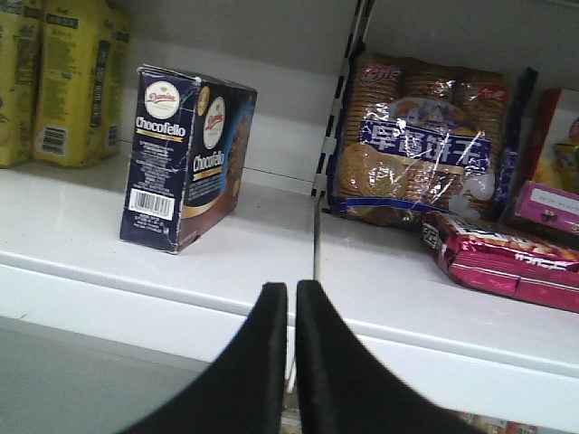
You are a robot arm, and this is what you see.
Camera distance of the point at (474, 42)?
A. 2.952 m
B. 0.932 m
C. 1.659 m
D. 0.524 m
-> D
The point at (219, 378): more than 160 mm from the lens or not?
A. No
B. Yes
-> A
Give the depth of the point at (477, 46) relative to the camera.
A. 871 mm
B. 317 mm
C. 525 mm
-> C
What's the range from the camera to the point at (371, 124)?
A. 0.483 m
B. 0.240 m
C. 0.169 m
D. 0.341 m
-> A
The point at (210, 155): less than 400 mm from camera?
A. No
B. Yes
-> B
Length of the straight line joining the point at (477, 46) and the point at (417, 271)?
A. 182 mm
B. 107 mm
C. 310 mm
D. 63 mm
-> C
